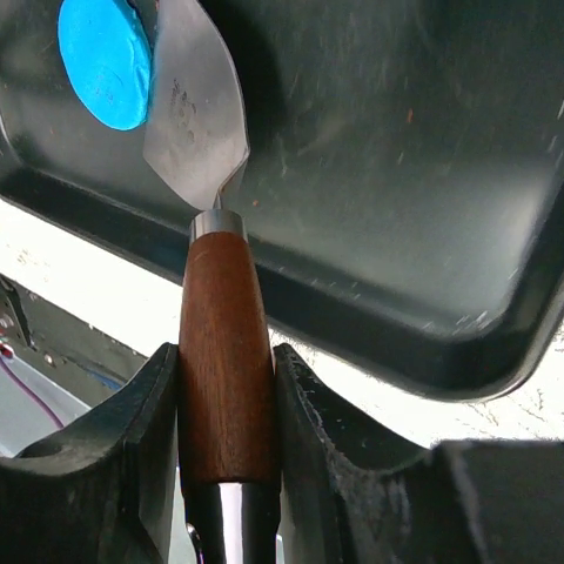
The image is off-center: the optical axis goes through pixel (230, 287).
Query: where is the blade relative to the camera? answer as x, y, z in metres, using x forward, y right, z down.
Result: (0.222, -0.015, -0.062)
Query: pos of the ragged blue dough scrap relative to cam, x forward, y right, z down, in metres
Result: (0.233, -0.057, -0.107)
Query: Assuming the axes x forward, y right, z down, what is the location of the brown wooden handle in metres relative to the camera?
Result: (0.113, -0.001, 0.031)
